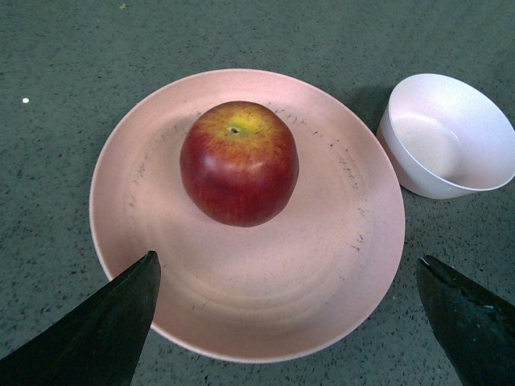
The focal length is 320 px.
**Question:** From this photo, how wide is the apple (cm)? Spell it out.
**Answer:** seven centimetres

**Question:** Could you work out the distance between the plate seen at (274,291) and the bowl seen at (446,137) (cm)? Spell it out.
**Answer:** twenty-three centimetres

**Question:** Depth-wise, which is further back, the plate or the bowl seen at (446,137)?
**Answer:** the bowl

